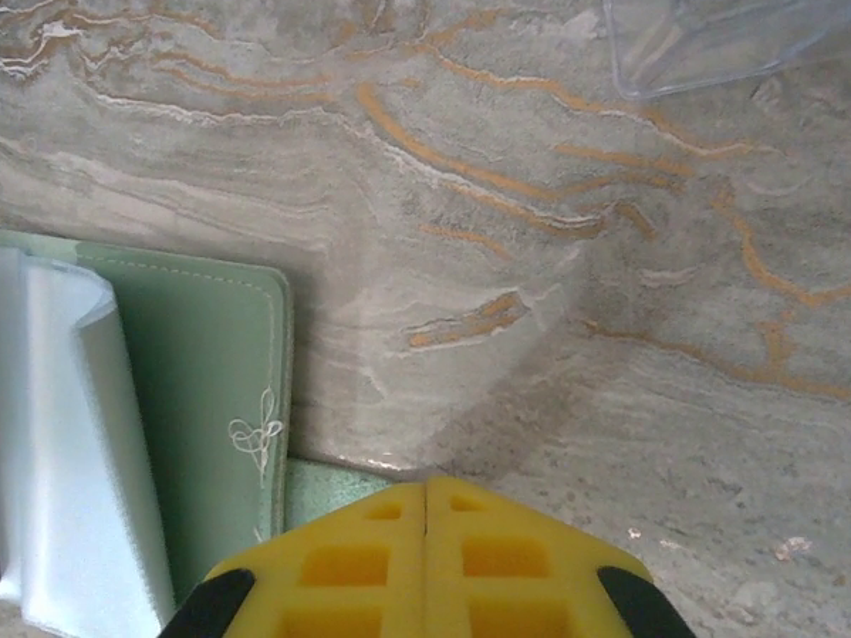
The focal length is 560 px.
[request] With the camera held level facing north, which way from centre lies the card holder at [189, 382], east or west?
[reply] West
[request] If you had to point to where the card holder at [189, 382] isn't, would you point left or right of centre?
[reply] Right
